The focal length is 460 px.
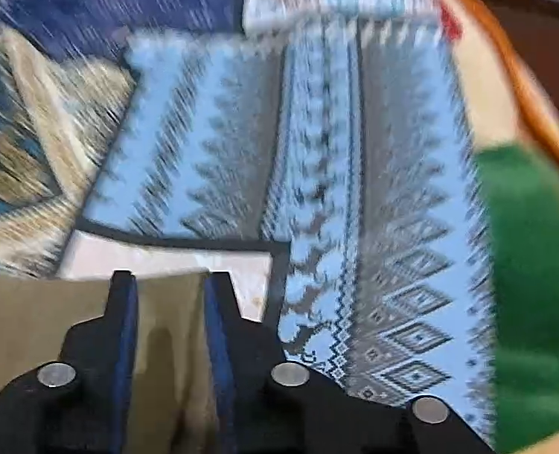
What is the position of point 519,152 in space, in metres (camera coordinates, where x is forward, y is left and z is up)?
(0.203, -0.120, 0.032)

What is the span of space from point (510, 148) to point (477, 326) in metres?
0.09

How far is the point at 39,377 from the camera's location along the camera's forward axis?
0.236 feet

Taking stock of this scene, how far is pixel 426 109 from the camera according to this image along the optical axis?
0.21 meters

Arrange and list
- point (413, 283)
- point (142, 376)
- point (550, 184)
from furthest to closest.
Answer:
point (550, 184)
point (413, 283)
point (142, 376)

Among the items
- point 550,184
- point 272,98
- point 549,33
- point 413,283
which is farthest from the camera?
point 549,33

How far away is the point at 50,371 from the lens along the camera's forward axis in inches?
2.90

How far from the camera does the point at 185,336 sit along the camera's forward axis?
14.3 cm

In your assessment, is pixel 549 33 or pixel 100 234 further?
pixel 549 33

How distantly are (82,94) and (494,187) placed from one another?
219 mm

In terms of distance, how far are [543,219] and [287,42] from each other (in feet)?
0.55

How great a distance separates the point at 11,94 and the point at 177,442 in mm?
196

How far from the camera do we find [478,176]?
0.20 meters

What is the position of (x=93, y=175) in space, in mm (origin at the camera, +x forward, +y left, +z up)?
(217, 93, 25)

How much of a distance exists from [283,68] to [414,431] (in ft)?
0.68

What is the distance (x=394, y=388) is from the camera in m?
0.15

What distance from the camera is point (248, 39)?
0.26 m

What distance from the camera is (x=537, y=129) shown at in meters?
0.21

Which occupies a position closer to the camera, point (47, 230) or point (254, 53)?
point (47, 230)

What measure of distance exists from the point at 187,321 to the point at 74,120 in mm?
143

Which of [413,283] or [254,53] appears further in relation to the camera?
[254,53]

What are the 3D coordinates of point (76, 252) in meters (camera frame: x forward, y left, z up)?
(0.193, 0.091, -0.013)

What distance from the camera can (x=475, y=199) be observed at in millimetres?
189
